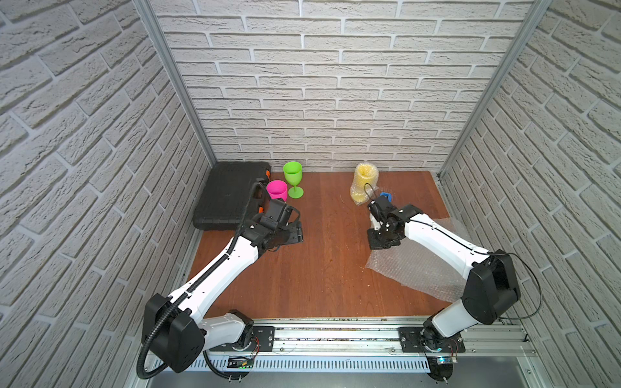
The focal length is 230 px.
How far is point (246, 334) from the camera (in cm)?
65.6
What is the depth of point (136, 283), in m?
0.714
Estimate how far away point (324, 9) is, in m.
0.721
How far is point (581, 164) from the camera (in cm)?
59.7
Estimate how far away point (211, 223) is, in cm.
95.2
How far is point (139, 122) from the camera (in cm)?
70.9
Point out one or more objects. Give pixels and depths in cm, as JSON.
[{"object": "green plastic wine glass", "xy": [293, 170], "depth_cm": 104.3}, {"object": "black plastic tool case", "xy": [233, 196], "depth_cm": 103.9}]
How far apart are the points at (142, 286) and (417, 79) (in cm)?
119.3
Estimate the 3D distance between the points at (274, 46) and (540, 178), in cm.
94.9
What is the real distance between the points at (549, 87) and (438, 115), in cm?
36.9
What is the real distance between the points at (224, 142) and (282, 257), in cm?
62.0
